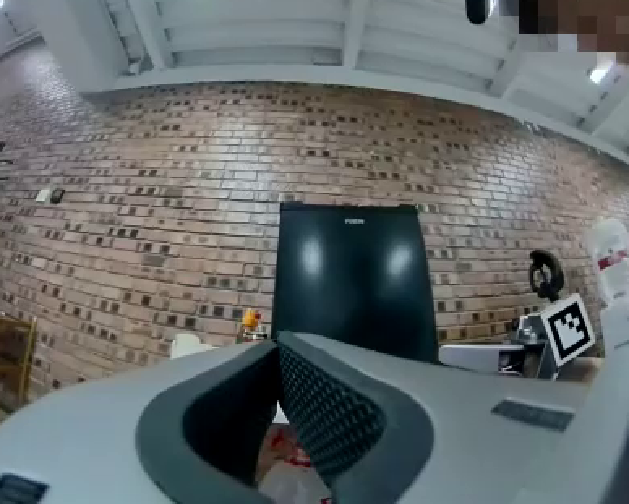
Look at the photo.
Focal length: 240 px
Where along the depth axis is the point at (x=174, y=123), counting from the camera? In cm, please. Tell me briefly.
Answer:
The depth of the point at (x=174, y=123) is 122.6 cm.
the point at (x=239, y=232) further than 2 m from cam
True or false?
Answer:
False.
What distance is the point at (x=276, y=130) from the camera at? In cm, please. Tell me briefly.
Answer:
The range from the camera to the point at (x=276, y=130) is 128.8 cm.
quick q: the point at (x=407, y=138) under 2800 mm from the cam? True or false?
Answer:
True.
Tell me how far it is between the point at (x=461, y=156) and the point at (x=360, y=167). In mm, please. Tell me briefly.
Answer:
From the point at (x=461, y=156) to the point at (x=360, y=167) it is 719 mm.
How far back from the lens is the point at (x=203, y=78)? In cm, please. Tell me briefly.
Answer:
The estimated depth of the point at (x=203, y=78) from the camera is 139.8 cm.
